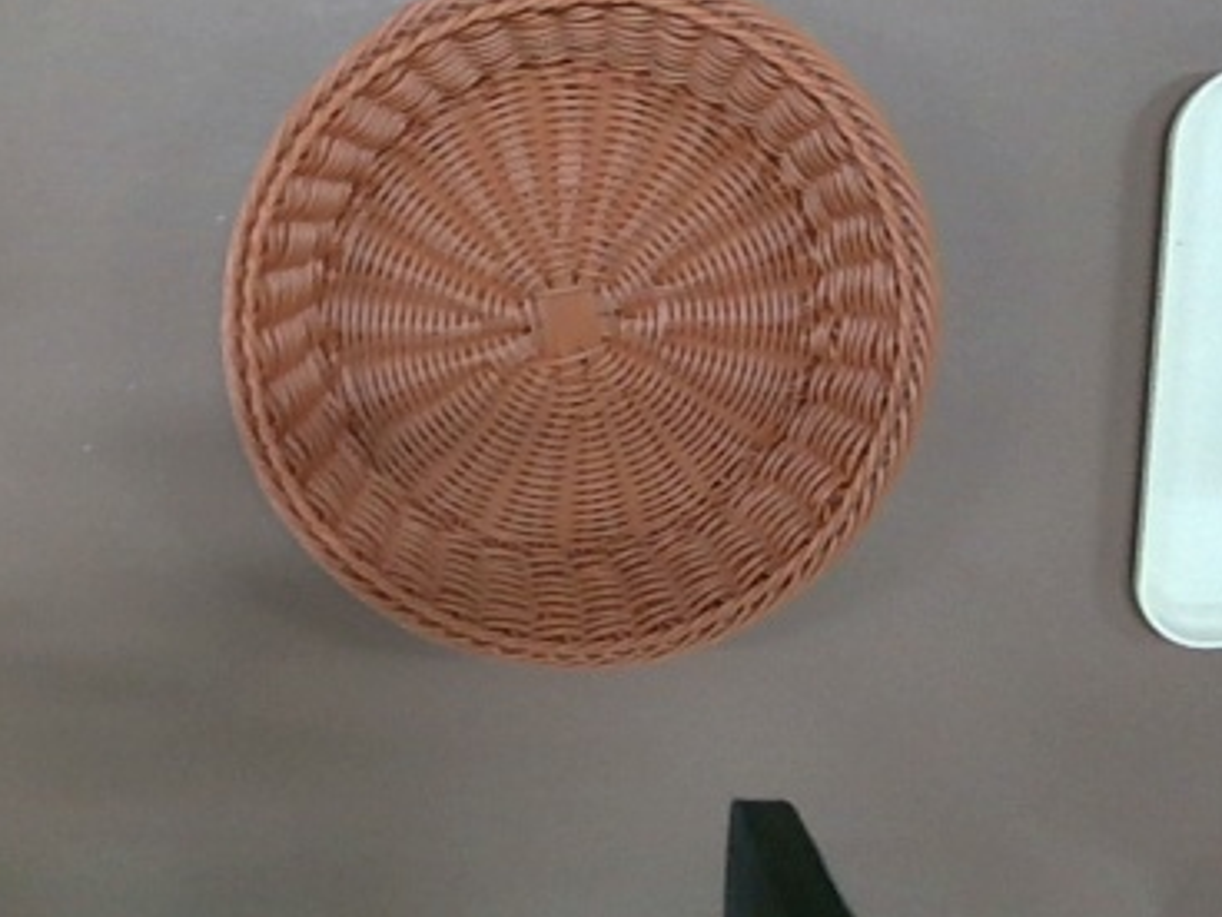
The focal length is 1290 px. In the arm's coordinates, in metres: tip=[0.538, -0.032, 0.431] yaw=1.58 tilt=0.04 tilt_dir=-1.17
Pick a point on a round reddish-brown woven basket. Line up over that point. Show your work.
Round reddish-brown woven basket: pixel (582, 323)
Spot straight below the gripper: (452, 355)
Offset right in the image ~ 0.058 m
Offset up in the image ~ 0.013 m
Image right, in the arm's axes = (cos(yaw), sin(yaw)) = (cos(1.58), sin(1.58)) = (-0.009, 1.000)
Image up, in the arm's axes = (-sin(yaw), cos(yaw)) = (-1.000, -0.009)
Move = offset right * image right + offset up * image up = 0.058 * (-0.009, 1.000) + 0.013 * (-1.000, -0.009) = (-0.014, 0.058) m
Goal = tip + move = (0.538, -0.032) + (-0.014, 0.058) = (0.524, 0.026) m
Length of the move = sqrt((-0.014)**2 + 0.058**2) = 0.060 m
Lined up to begin with (within 0.02 m)? 0.060 >= 0.02, so no
